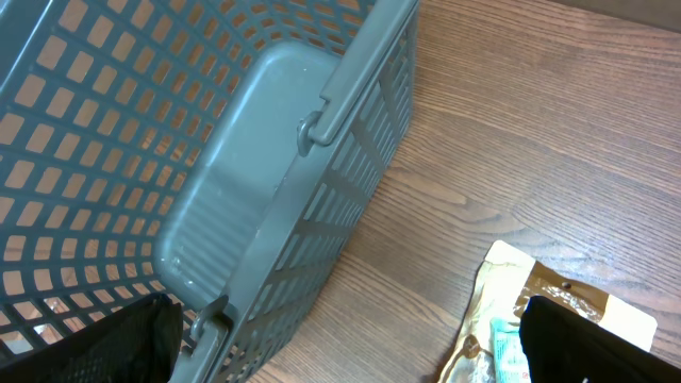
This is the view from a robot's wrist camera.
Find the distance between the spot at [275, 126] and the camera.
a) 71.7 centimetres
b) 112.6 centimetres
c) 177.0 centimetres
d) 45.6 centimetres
d
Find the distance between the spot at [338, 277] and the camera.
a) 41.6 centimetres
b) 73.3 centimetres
a
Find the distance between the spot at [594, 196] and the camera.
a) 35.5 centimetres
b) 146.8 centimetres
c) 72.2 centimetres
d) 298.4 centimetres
a
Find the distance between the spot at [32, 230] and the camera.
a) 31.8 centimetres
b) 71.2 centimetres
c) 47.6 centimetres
a
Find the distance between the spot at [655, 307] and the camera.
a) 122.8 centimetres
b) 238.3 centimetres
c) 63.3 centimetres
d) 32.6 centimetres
d
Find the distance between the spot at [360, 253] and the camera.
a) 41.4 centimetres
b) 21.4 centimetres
a
